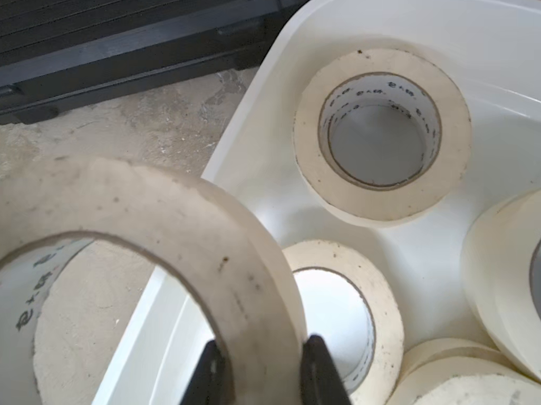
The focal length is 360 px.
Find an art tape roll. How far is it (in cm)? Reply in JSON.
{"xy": [382, 134], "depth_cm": 31.0}
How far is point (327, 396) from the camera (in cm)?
7.2
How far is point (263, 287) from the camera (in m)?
0.084
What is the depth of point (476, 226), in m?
0.259
